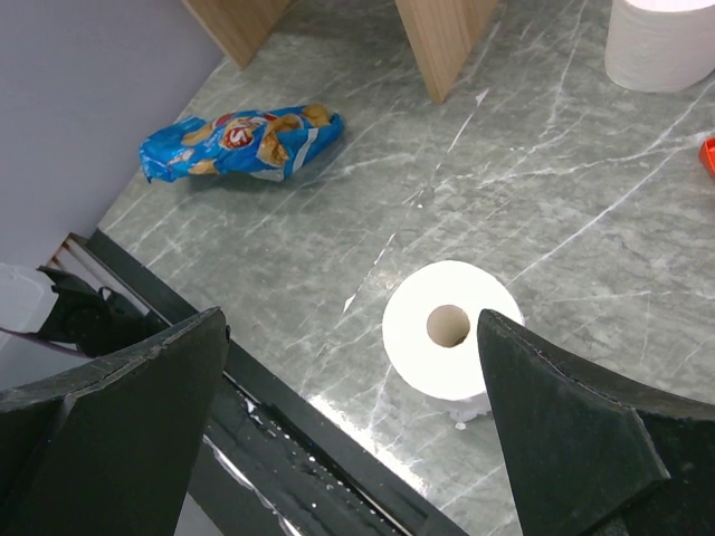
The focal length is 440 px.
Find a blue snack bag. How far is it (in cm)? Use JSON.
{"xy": [272, 144], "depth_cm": 49.5}
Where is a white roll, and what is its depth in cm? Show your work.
Position in the image: (430, 318)
Edges: (424, 393), (472, 266)
Apparent size = √((472 − 424)² + (393 − 266)²) = 136 px
Actual size ≈ 10.8 cm
Depth = focal length × actual size / apparent size = 440 × 10.8 / 136 = 34.9 cm
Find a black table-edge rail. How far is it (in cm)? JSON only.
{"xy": [257, 410], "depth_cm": 49.4}
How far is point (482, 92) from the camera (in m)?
0.546
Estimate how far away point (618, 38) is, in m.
0.439
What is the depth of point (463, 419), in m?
0.401
